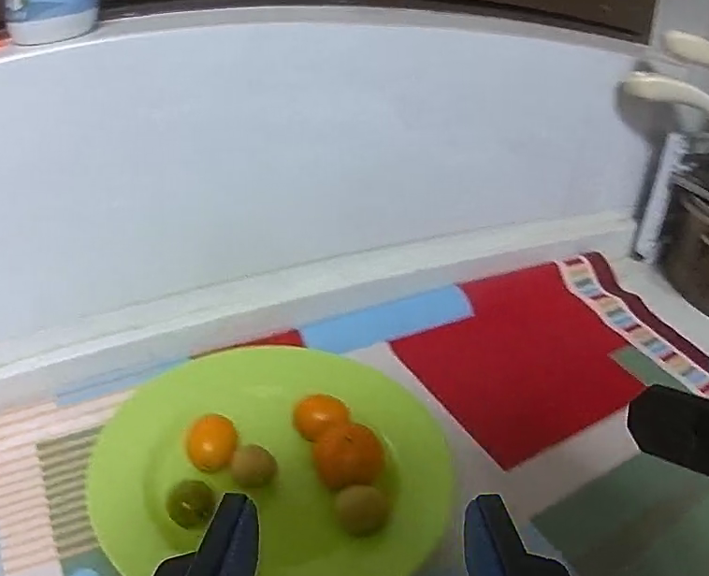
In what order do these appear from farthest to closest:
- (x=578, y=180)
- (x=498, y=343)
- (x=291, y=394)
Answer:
1. (x=578, y=180)
2. (x=498, y=343)
3. (x=291, y=394)

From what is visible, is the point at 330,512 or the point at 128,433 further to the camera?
the point at 128,433

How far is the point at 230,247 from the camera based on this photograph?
403mm

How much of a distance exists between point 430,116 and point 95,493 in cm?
35.3

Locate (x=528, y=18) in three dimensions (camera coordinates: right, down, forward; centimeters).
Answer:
(16.6, -26.9, 50.3)

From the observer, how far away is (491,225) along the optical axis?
0.526m

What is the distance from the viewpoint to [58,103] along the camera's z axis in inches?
11.52

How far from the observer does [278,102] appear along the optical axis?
14.42 inches

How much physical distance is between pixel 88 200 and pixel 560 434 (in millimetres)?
357

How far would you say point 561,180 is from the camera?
1.785 ft

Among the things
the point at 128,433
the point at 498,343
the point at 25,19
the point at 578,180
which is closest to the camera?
the point at 25,19

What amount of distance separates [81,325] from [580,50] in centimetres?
47.4

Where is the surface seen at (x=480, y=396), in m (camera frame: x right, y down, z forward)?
(0.093, 0.079, 0.413)

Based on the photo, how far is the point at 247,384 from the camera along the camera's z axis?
38.7 cm

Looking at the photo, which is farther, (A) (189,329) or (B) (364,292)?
(B) (364,292)

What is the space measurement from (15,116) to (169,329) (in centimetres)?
18.5

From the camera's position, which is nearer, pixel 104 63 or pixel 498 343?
pixel 104 63

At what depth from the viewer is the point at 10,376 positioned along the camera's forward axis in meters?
0.339

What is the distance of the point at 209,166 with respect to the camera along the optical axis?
0.365 m

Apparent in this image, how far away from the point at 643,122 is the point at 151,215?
20.17 inches

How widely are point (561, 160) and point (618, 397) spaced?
0.239 m

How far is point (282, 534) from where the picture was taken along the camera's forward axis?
296 mm

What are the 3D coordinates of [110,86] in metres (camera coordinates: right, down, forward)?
(-0.143, -0.123, 0.305)
